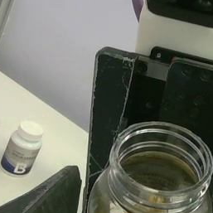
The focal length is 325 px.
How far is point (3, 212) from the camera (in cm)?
9.1
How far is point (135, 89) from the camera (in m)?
0.182
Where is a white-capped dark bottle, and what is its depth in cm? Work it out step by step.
Position in the image: (21, 148)
Edges: (11, 172), (34, 122)
Size in the image = sqrt((34 - 11)^2 + (172 - 122)^2) = 55 px
Physical size ≈ 9.1 cm
Depth = focal length * physical size / size in the image = 325 * 9.1 / 55 = 53.8 cm
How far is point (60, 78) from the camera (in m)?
0.838
